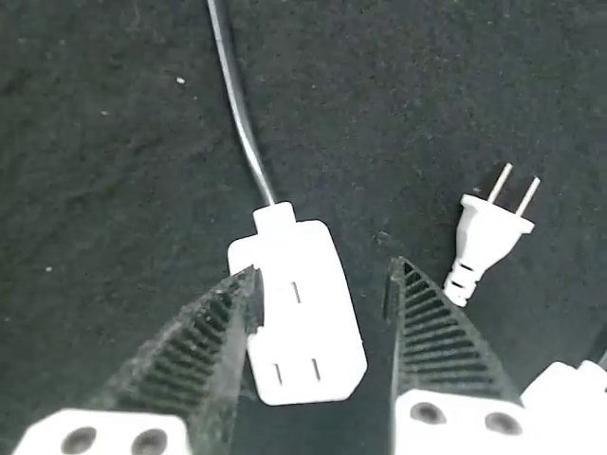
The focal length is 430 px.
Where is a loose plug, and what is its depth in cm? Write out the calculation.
Pixel: (488, 232)
Edges: (463, 209), (509, 252)
Size in pixels = √((509 − 463)² + (252 − 209)²) = 63 px
Real size ≈ 2.2 cm
Depth = focal length × real size / size in pixels = 430 × 2.2 / 63 = 15.0 cm
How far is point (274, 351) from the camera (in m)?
0.121
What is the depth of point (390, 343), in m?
0.157
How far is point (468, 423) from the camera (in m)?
0.073
